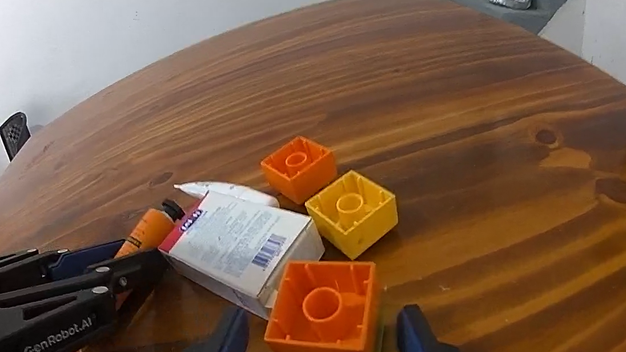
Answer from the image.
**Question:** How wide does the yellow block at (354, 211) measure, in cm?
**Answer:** 4 cm.

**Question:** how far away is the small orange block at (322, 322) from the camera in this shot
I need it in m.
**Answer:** 0.10 m.

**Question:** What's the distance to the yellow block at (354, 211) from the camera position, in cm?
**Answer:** 16 cm.

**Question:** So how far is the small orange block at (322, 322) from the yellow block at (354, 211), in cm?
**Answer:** 7 cm.

